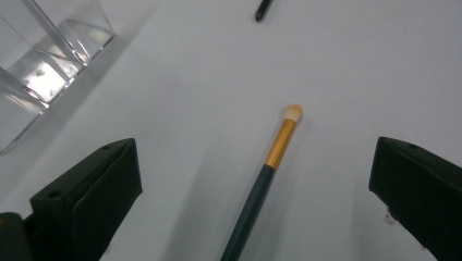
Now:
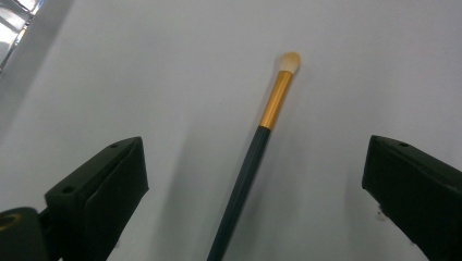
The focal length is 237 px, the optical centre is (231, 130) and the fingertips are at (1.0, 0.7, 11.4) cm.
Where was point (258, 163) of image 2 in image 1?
[262, 199]
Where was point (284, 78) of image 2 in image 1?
[288, 126]
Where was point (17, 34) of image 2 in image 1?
[67, 80]
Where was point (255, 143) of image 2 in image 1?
[260, 179]
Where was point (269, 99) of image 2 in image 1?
[274, 142]
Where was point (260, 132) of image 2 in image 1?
[265, 170]
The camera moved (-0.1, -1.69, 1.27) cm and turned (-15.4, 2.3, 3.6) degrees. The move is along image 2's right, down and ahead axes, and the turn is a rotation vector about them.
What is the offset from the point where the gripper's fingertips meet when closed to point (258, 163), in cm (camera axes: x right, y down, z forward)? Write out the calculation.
In image 1: (262, 199)
Lens distortion: small
With the camera's turn undone = (262, 199) rotated by (15.4, -2.3, -3.6) degrees = (253, 132)
Shift in y = 132 − 163 = -31 px
Pixels from centre = 132 − 130 = 2 px
Depth = (focal length × move down − pixels from centre × move ahead) / shift = (237 × (-1.69) − 2 × 1.27) / (-31) = (-400.53 − 2.54) / (-31) = -403.07 / (-31) = 13.0 cm
Right of the camera = (x − centre x) × depth / focal length = (258 − 231) × 13.0 / 237 = 1.5 cm
Down from the camera = (y − centre y) × depth / focal length = (163 − 130) × 13.0 / 237 = 1.8 cm
From the fingertips = (right, down, depth) − fingertips = (1.5, 1.8, 13.0) − (1.0, 0.7, 11.4) = (0.5, 1.1, 1.6) cm
Between the fingers? maybe
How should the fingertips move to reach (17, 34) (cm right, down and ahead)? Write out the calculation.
In image 1: (67, 80)
Lens distortion: small
With the camera's turn undone = (67, 80) rotated by (15.4, -2.3, -3.6) degrees = (30, 17)
Shift in y = 17 − 34 = -17 px
Pixels from centre = 17 − 130 = -113 px
Depth = (focal length × move down − pixels from centre × move ahead) / shift = (237 × (-1.69) − (-113) × 1.27) / (-17) = (-400.53 − (-143.51)) / (-17) = -257.02 / (-17) = 15.1 cm
Right of the camera = (x − centre x) × depth / focal length = (17 − 231) × 15.1 / 237 = -13.6 cm
Down from the camera = (y − centre y) × depth / focal length = (34 − 130) × 15.1 / 237 = -6.1 cm
From the fingertips = (right, down, depth) − fingertips = (-13.6, -6.1, 15.1) − (1.0, 0.7, 11.4) = (-14.6, -6.8, 3.7) cm
Between the fingers? no
